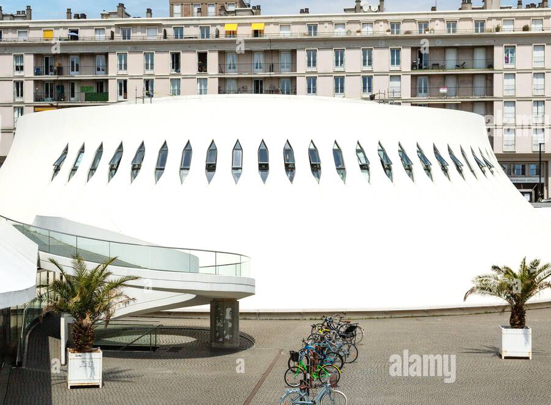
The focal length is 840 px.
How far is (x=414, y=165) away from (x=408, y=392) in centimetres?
1983

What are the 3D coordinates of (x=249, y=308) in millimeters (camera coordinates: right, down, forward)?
(-970, 4044, 31806)

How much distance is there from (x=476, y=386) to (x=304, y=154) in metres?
17.8

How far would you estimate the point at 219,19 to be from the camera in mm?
75429

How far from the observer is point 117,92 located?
2883 inches

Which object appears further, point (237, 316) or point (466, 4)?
point (466, 4)

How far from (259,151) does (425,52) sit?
1579 inches

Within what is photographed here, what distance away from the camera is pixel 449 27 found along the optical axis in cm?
7510

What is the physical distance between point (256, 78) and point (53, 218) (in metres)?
44.9

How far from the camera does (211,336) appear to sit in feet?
84.7

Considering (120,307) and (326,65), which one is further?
(326,65)

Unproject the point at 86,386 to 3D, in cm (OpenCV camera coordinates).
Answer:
(-451, 440, 1975)

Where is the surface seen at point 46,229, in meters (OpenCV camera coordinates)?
(-6.45, 0.76, 23.43)

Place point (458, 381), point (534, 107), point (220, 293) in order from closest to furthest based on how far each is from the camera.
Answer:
point (458, 381) → point (220, 293) → point (534, 107)

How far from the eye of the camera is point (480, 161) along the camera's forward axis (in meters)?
42.2

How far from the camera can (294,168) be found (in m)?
35.8

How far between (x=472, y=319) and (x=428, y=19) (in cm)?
4769

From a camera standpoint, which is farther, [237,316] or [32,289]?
[237,316]

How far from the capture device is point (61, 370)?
2229 centimetres

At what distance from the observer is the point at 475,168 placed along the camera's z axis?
135ft

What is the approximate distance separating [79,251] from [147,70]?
5175cm

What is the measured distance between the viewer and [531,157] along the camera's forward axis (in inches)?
2873

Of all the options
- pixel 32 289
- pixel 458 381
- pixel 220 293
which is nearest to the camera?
pixel 32 289
